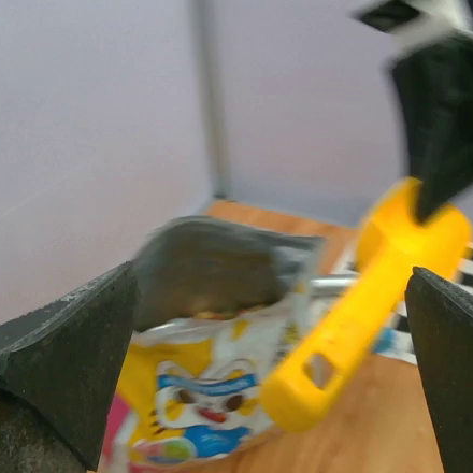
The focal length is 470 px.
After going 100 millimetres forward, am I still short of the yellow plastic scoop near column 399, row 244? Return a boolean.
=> False
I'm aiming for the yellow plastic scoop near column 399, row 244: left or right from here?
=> Right
